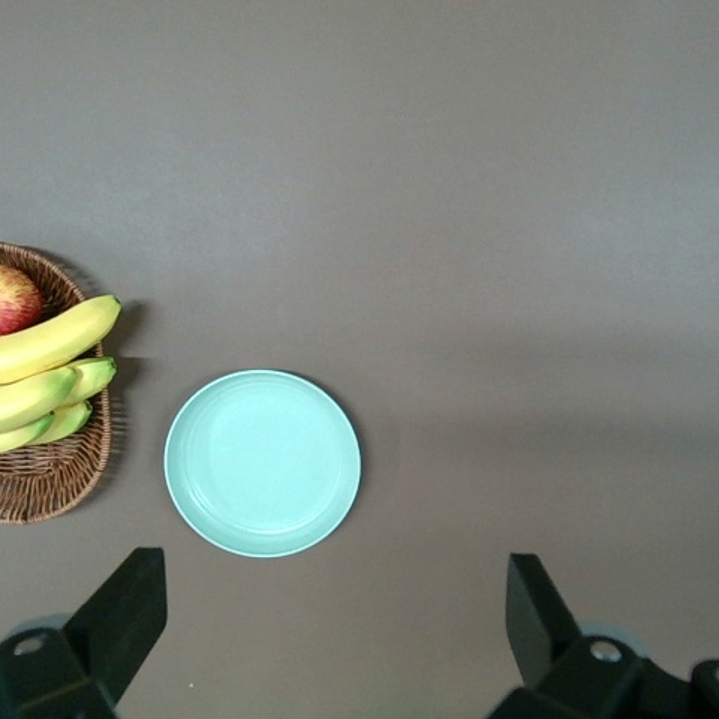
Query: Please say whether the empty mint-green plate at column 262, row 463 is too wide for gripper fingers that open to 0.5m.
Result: no
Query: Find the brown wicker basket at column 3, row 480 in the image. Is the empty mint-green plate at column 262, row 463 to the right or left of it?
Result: right
